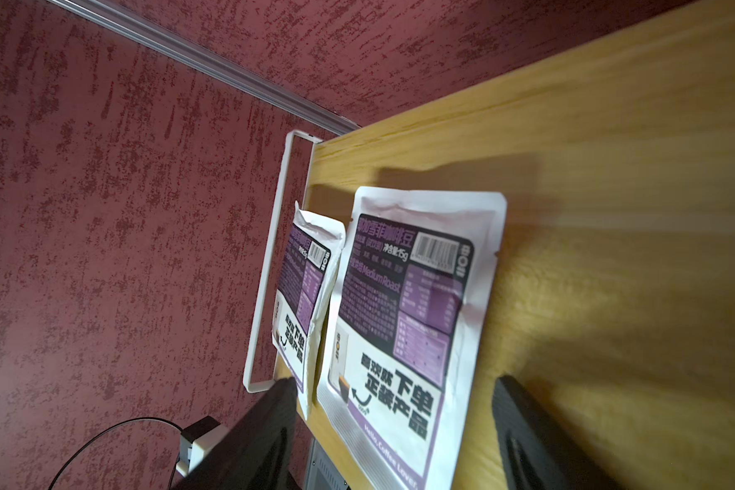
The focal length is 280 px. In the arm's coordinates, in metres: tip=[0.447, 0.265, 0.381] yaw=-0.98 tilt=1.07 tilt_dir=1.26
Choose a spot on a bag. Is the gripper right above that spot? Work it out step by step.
Bag: pixel (408, 305)
Going straight down, the gripper lands at: (431, 387)
Offset right in the picture: about -0.009 m
Offset up in the picture: about 0.029 m
Picture right, in the arm's axes = (cos(yaw), sin(yaw)) = (cos(-0.98), sin(-0.98)) = (0.557, -0.830)
Picture up, in the arm's axes = (-sin(yaw), cos(yaw)) = (0.830, 0.557)
Move = offset right * picture right + offset up * picture up = -0.009 * (0.557, -0.830) + 0.029 * (0.830, 0.557) = (0.019, 0.024) m
New position = tip + move = (0.447, 0.265) + (0.019, 0.024) = (0.466, 0.289) m
Length of the move = sqrt(0.019^2 + 0.024^2) = 0.031 m
Lined up (within 0.02 m)? 0.031 >= 0.02, so no
